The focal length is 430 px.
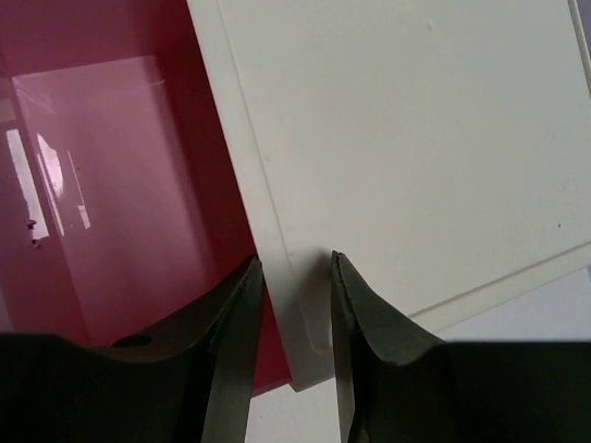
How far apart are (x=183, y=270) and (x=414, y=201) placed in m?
0.115

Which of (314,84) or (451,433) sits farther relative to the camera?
(314,84)

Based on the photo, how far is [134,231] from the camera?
0.202m

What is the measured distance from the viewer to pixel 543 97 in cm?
17.4

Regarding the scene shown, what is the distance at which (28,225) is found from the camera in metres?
0.173

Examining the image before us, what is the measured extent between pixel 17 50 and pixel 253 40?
0.097 meters

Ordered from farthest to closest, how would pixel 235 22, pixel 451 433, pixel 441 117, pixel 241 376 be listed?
1. pixel 441 117
2. pixel 235 22
3. pixel 241 376
4. pixel 451 433

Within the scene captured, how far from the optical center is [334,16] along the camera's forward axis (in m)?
0.149

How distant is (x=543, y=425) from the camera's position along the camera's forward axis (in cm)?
2.9

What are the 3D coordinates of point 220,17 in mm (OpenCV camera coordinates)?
(-24, -65, 137)

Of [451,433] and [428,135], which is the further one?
[428,135]

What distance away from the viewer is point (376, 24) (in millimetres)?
153

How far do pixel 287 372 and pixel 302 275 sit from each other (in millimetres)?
34

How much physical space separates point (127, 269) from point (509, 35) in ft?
0.643

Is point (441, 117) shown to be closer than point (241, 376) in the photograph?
No

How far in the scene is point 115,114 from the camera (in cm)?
19.8

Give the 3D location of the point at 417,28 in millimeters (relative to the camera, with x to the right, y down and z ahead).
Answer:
(46, -73, 158)

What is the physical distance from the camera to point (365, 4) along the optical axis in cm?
15.2

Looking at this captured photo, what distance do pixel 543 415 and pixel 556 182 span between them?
0.175 m

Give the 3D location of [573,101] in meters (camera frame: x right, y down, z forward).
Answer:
(0.121, -0.052, 0.179)

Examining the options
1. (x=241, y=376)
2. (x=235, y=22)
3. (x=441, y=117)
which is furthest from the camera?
(x=441, y=117)

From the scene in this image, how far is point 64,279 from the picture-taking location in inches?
7.41

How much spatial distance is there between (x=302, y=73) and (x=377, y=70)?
0.029 meters
